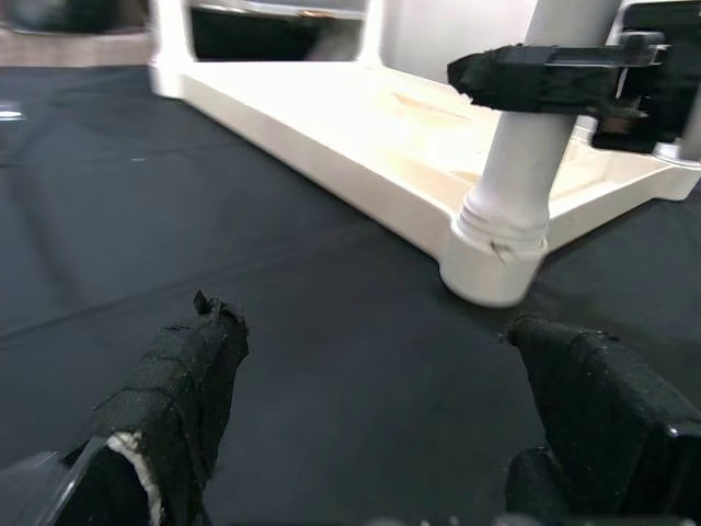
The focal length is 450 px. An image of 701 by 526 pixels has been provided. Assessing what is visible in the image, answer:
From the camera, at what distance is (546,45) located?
18.8cm

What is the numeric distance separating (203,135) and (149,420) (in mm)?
394

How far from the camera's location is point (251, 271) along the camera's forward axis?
23.8cm

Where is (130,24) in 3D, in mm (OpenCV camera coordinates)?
(-449, -476, 884)

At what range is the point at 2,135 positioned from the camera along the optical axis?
0.35m

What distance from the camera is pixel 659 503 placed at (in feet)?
0.20

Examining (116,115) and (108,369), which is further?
(116,115)

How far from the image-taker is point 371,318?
0.22m

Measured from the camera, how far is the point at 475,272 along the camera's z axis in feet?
0.76

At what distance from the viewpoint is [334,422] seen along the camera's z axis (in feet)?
0.53

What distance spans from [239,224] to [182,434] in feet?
0.73

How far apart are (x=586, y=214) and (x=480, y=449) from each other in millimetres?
212

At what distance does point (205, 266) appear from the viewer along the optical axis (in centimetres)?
23.6

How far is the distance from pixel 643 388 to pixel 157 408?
0.07 metres

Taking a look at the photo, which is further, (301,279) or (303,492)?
(301,279)

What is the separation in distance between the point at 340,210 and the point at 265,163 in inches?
3.80

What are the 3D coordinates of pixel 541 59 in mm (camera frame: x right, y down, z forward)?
(76, -84, 183)

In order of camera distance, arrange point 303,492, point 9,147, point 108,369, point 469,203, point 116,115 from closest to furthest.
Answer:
point 303,492, point 108,369, point 469,203, point 9,147, point 116,115

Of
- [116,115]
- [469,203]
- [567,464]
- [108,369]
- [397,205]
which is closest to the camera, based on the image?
[567,464]

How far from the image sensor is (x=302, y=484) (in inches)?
5.56

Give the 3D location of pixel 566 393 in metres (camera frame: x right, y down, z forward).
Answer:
(0.040, 0.025, 0.084)

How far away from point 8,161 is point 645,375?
1.276 ft

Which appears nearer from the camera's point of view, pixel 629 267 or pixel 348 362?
pixel 348 362
